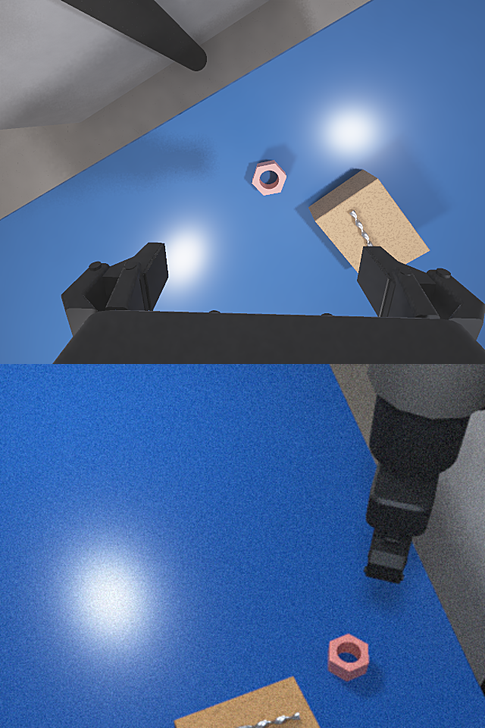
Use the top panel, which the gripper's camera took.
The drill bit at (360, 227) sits 8 inches from the gripper's fingertips.
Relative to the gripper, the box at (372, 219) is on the right.
